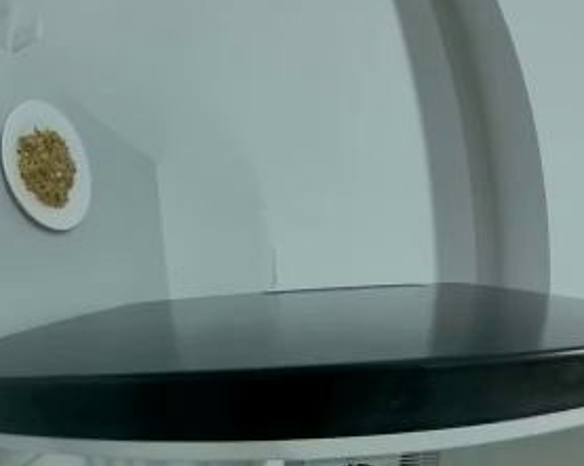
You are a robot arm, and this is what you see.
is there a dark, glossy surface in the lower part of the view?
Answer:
Yes, a dark glossy surface runs across the lower part.
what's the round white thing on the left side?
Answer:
A plate with food on it
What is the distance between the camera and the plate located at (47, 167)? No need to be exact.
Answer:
About 32 centimeters
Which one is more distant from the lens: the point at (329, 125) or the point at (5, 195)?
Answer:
The point at (329, 125)
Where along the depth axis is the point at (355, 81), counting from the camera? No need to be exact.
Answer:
About 71 centimeters
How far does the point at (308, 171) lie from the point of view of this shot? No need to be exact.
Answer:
About 68 centimeters
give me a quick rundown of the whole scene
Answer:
A dark glossy slab with a thick edge spans the lower part of the view. To the left, a white oval-looking plate holds a pile of brownish crumbly food on a grey surface. The background is plain and pale, with a curved grey band on the right.
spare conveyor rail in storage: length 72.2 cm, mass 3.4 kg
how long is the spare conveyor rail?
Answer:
72.2 cm
